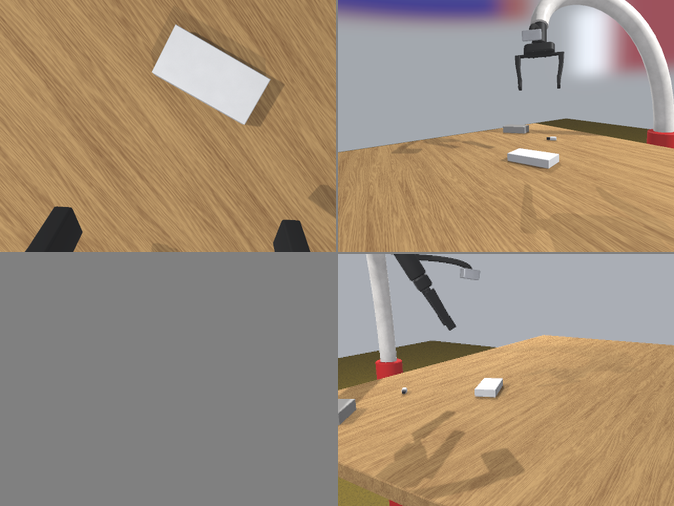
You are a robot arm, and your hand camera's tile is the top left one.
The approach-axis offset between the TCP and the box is 0.185 m.
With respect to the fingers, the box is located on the right.
